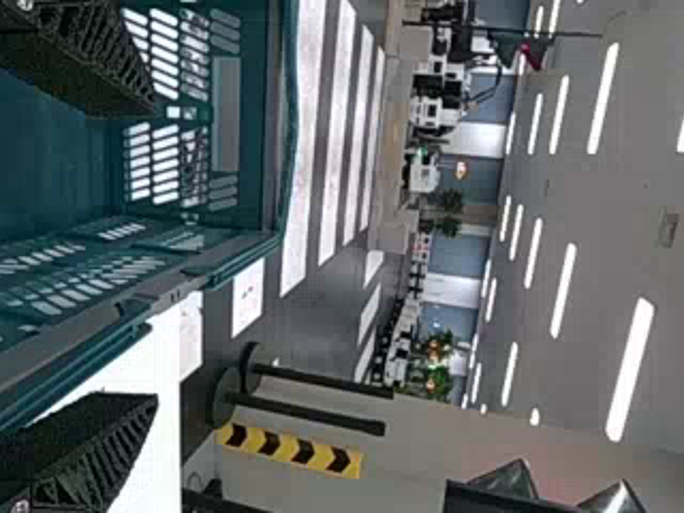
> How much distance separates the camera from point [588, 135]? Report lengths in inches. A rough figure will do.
237
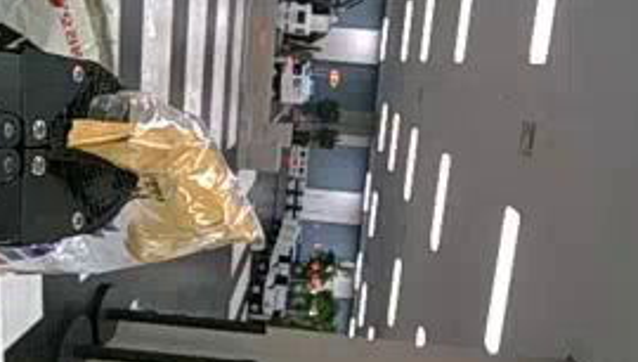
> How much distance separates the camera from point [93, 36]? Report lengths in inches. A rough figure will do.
13
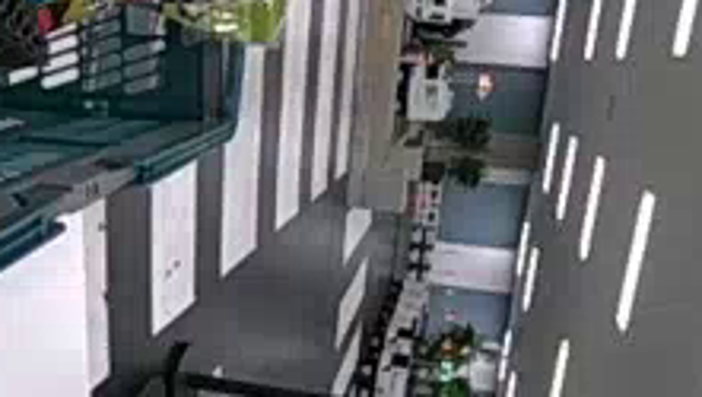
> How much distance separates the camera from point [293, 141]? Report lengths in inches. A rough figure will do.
171
